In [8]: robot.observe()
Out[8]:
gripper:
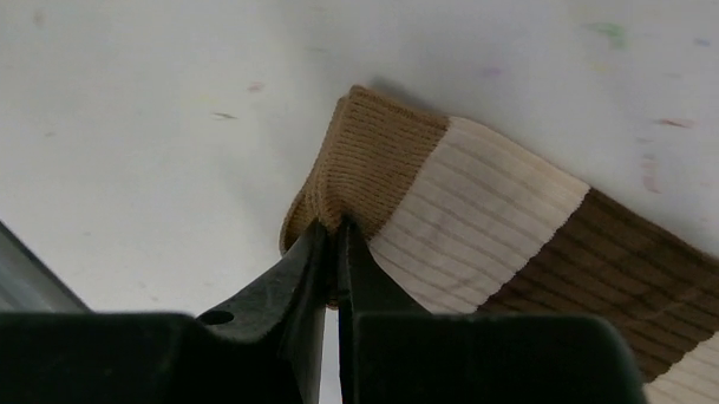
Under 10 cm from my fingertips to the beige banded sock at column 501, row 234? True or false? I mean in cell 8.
True.
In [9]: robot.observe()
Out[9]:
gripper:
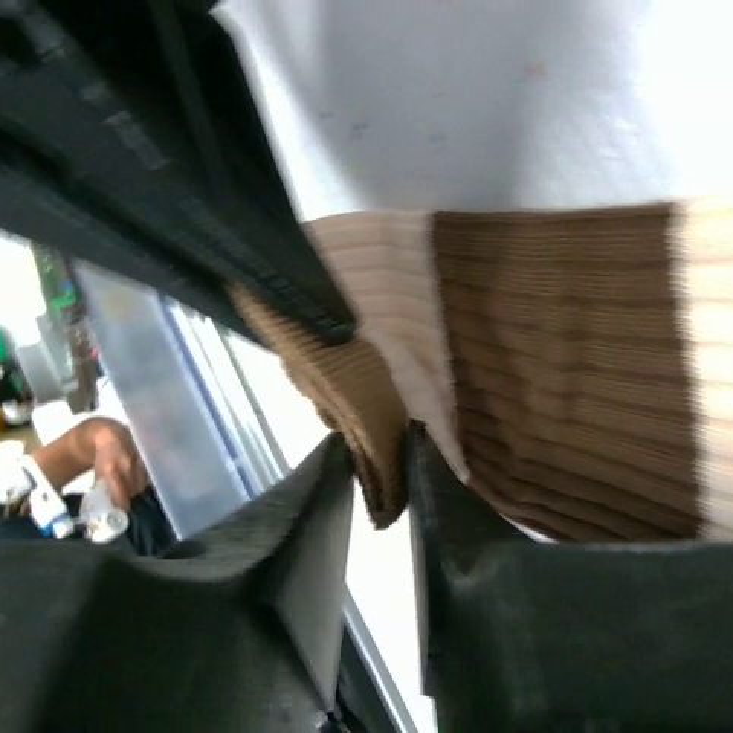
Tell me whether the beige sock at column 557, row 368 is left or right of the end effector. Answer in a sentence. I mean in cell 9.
That's right.
